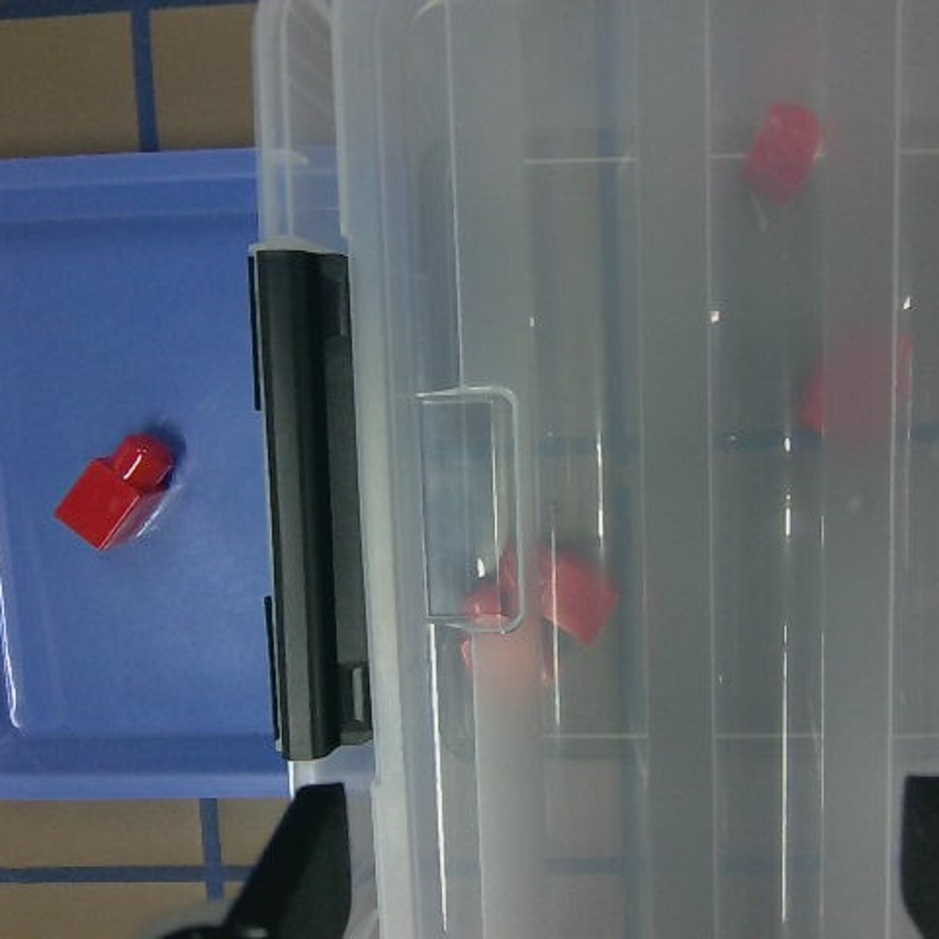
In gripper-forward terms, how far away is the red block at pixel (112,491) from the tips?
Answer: 30.0cm
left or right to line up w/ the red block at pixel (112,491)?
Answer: left
